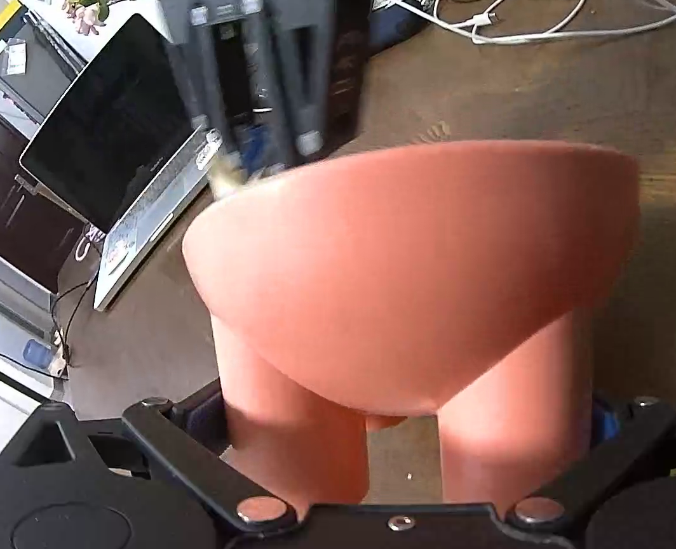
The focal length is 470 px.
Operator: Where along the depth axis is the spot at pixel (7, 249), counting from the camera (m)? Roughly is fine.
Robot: About 3.43 m.
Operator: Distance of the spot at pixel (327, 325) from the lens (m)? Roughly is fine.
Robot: It's about 0.07 m away.
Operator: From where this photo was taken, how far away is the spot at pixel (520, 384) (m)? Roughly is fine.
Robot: The spot at pixel (520, 384) sits about 0.08 m away.
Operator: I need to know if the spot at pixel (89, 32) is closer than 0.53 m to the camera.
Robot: no
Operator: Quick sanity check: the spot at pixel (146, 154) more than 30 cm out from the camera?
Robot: yes
